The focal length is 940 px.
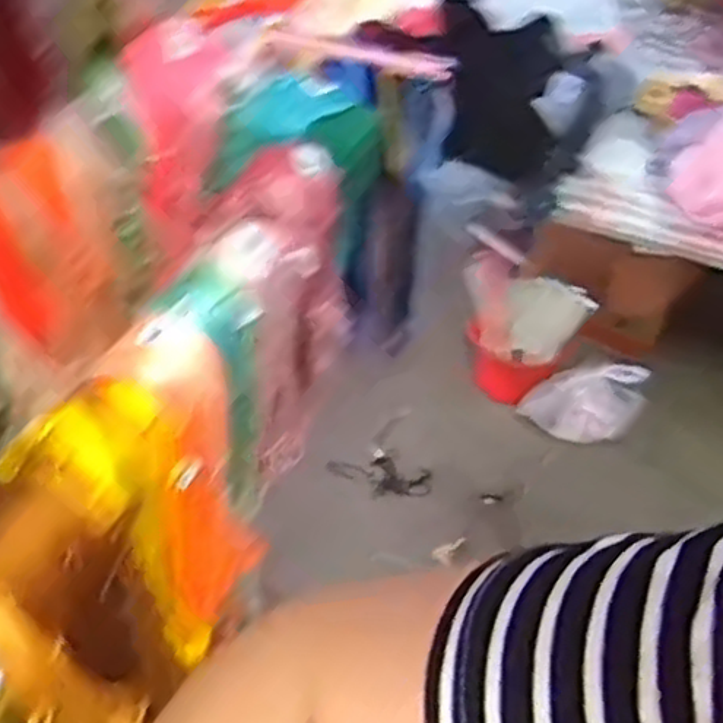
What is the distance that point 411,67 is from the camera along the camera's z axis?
1545mm

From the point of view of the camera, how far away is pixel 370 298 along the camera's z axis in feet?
5.059

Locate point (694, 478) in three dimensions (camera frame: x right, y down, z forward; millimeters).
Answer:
(648, 229, 1831)

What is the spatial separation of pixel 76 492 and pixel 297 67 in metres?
1.133

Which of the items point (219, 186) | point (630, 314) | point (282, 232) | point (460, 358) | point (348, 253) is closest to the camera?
point (282, 232)

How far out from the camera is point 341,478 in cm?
175.9

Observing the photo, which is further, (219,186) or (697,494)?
(697,494)

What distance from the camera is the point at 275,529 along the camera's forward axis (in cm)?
175.1

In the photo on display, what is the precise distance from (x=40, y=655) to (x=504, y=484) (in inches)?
56.05

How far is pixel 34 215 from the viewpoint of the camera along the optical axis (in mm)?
651

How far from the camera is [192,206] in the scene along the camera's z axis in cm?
74.3

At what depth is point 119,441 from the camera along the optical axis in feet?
1.722

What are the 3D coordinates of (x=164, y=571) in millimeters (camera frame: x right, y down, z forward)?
(-128, 137, 597)

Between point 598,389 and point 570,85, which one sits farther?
point 598,389

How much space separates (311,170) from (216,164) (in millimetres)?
97

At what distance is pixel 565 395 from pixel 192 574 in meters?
1.294

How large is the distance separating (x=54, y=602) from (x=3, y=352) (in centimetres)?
22.3

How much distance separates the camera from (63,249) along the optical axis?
0.678 m

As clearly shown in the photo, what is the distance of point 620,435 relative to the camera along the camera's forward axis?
6.048ft

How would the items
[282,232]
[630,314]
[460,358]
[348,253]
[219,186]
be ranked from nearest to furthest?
[282,232]
[219,186]
[348,253]
[460,358]
[630,314]

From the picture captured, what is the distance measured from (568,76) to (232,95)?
3.136ft

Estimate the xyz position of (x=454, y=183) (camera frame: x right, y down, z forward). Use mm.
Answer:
(139, -264, 1425)

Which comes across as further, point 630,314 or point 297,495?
point 630,314
